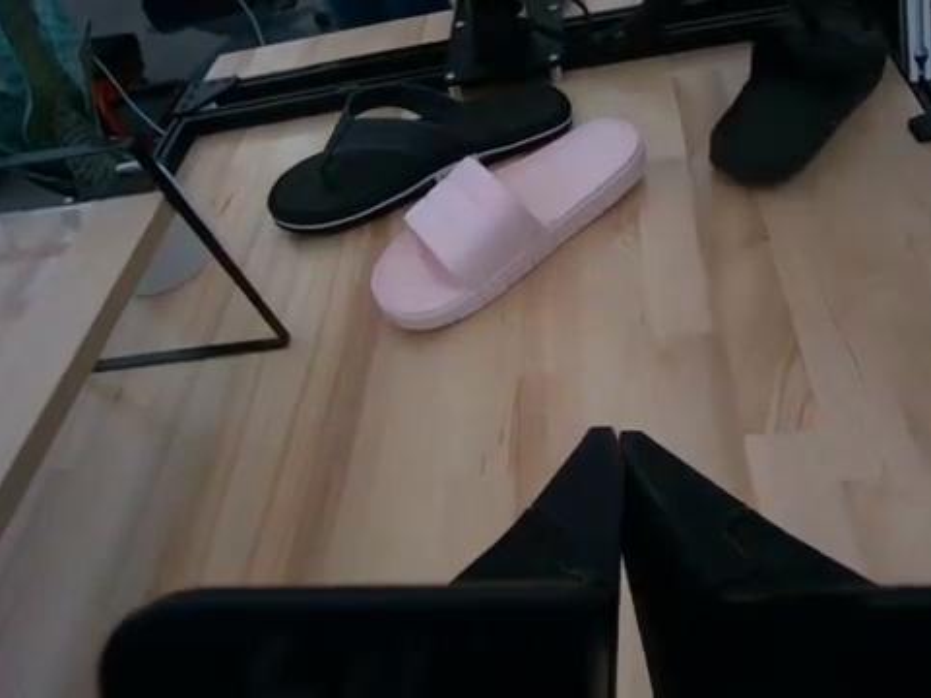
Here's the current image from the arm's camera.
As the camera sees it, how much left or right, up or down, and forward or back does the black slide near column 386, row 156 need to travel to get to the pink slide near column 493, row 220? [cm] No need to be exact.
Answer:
Right by 10 centimetres, down by 8 centimetres and back by 9 centimetres.
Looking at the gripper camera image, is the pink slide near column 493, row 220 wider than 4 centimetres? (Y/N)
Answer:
Y.
